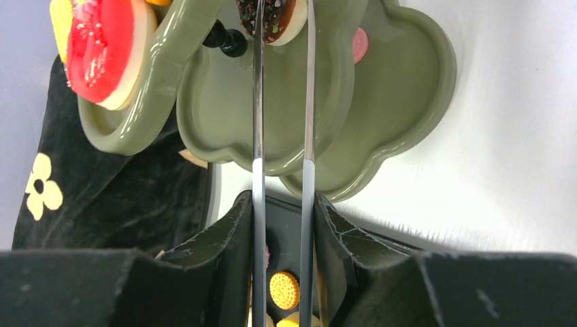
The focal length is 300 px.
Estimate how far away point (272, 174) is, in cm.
21.7
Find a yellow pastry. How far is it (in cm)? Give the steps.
Pixel: (283, 286)
Opposite edges: (284, 272), (284, 309)
Apparent size = 309 - 272 = 37 px
Physical size ≈ 4.9 cm
Distance = focal length * physical size / apparent size = 300 * 4.9 / 37 = 39.7 cm
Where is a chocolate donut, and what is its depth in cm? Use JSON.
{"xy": [289, 26], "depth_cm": 18.6}
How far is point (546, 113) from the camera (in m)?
0.234
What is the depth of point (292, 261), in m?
0.398
